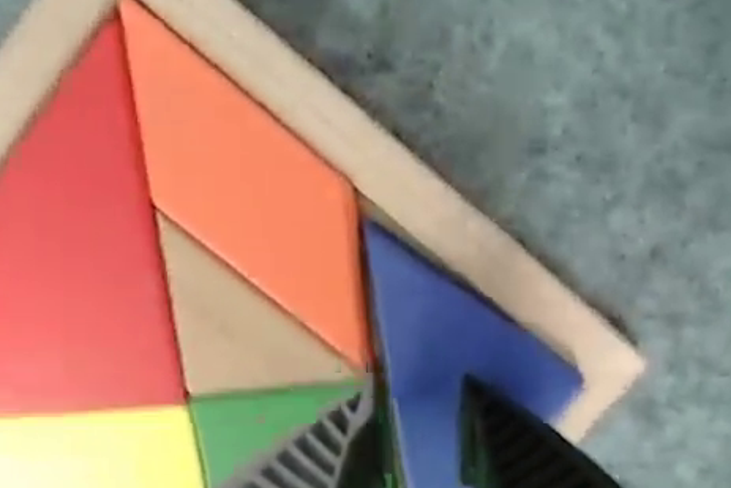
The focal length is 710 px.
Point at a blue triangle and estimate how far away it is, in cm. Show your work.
Position in the image: (444, 332)
Edge pixels: (391, 397), (570, 365)
Apparent span = √((570 - 391)² + (397 - 365)²) = 182 px
Actual span ≈ 3.1 cm
Distance from the camera = focal length · actual span / apparent span = 710 · 3.1 / 182 = 12.1 cm
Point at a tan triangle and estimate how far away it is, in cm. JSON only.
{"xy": [240, 343], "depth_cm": 12.1}
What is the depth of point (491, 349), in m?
0.12
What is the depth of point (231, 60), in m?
0.10
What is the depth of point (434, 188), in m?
0.11
